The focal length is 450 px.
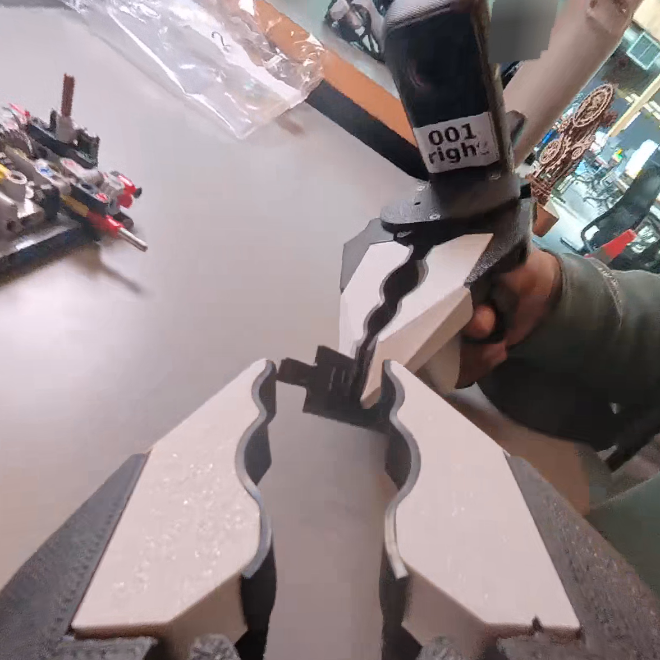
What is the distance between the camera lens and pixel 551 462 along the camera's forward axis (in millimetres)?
324

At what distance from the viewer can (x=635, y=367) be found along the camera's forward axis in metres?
0.36

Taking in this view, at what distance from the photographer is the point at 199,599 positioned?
6.0cm

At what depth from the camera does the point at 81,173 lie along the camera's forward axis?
243 mm

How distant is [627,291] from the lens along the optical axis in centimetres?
37.5

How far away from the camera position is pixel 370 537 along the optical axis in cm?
19.6

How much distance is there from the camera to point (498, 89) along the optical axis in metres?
0.23

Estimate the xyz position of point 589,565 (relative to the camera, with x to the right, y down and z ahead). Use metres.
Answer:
(0.041, 0.038, 0.066)

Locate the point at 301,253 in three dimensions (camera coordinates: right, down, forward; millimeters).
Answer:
(-22, -53, 361)

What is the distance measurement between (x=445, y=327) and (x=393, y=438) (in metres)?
0.09

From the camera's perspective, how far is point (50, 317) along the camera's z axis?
0.662 feet

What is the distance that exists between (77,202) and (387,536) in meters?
0.23

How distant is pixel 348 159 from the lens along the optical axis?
590 millimetres

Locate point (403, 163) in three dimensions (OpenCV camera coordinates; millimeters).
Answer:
(104, -224, 693)
